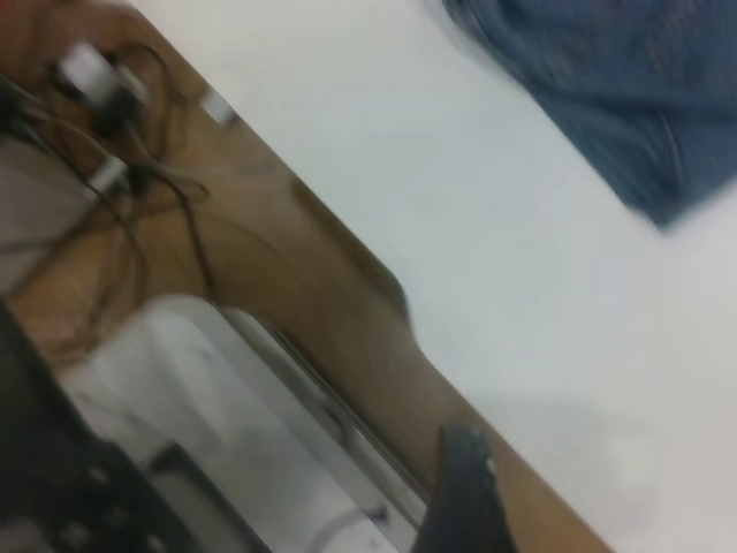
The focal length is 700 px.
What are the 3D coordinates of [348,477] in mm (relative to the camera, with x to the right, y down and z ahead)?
(-10, 136, 491)

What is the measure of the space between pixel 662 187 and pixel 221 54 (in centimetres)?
33.6

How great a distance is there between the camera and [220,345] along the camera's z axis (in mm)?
505

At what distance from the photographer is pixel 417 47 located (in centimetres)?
51.8

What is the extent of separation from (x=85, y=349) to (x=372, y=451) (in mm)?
232

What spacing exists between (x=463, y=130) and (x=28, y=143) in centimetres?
34.6

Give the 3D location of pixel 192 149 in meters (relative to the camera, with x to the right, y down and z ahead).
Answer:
(-0.130, -0.103, 0.542)

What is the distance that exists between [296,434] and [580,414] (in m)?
0.20

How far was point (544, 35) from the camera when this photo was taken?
49.4 cm

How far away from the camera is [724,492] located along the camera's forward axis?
460mm

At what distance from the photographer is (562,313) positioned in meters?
0.48

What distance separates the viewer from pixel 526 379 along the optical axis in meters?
0.48

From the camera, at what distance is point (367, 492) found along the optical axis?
19.22 inches

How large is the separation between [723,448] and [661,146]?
0.20 metres

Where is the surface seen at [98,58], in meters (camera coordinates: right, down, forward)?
(-0.209, -0.179, 0.562)

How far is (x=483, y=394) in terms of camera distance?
0.48m

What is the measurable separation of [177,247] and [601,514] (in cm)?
35.6

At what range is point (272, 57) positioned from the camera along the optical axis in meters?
0.54
